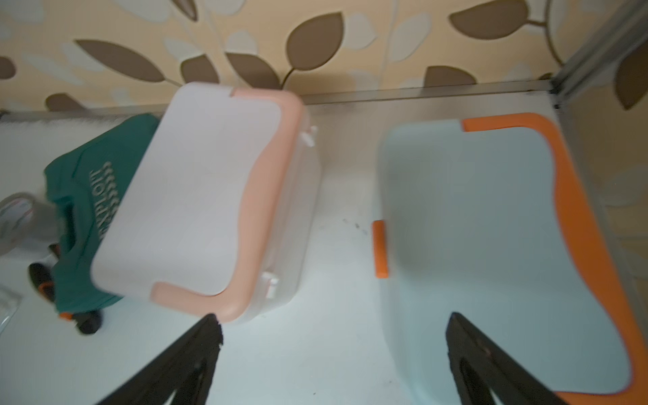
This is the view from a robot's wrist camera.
<question>Report the depth value at the blue box located at (473, 227). (Unit: inches)</question>
<answer>From where the picture was taken, the blue box located at (473, 227) is about 7.0 inches away.</answer>
<question>How much farther away does the spot at (414, 48) sit than the spot at (219, 129) (inches)?</question>
<answer>Taking the spot at (219, 129) as the reference, the spot at (414, 48) is farther away by 5.8 inches.</answer>
<question>The spot at (168, 205) nearer to the lens than the spot at (347, 25)?</question>
<answer>yes</answer>
<question>is the camera less than 20 inches away from the spot at (116, 204)</question>
<answer>yes</answer>
